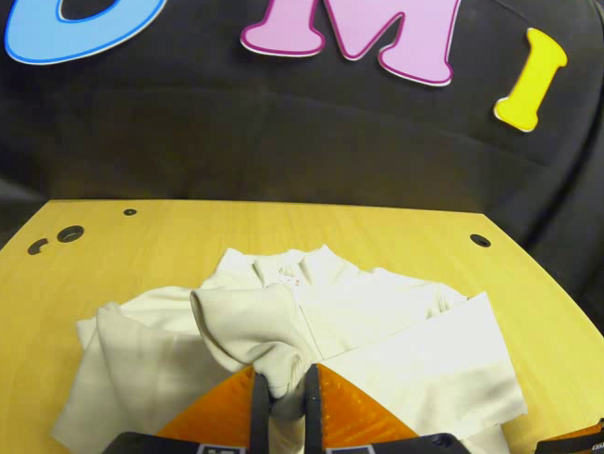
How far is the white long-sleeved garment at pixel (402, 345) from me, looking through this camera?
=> The distance between the lens and the white long-sleeved garment at pixel (402, 345) is 298 mm.
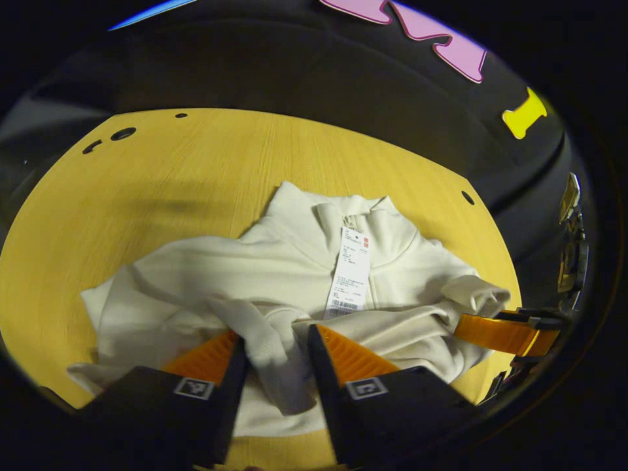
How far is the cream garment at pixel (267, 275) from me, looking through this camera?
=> The distance between the lens and the cream garment at pixel (267, 275) is 178 mm.
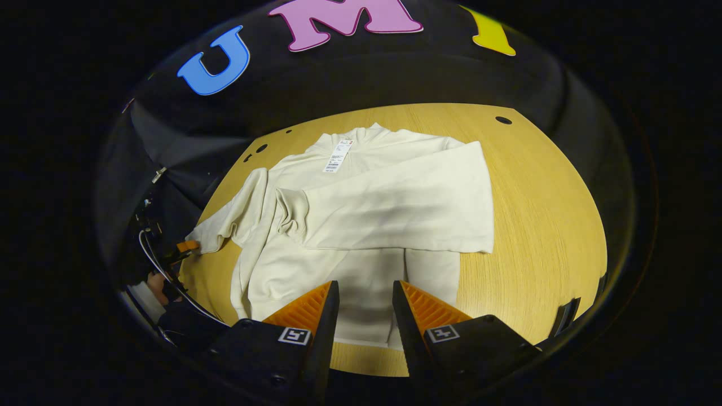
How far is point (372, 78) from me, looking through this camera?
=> The distance between the lens and point (372, 78) is 424 mm.
